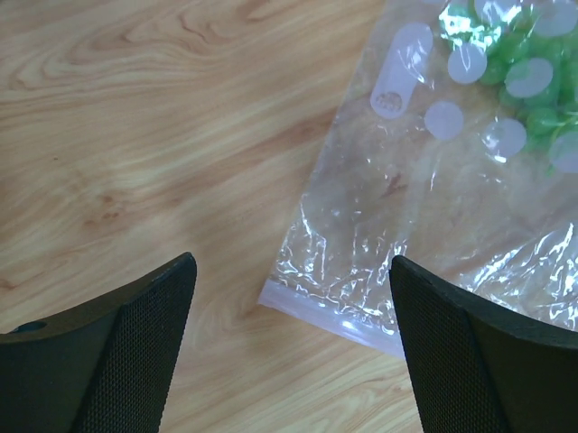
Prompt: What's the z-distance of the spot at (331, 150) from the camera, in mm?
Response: 250 millimetres

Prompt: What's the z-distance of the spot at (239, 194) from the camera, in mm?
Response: 238 millimetres

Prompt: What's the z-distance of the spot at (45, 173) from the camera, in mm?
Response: 221 millimetres

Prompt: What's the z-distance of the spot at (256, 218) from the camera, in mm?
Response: 239 millimetres

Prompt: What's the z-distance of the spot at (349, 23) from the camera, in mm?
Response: 259 millimetres

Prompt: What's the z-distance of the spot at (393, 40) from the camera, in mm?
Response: 263 millimetres

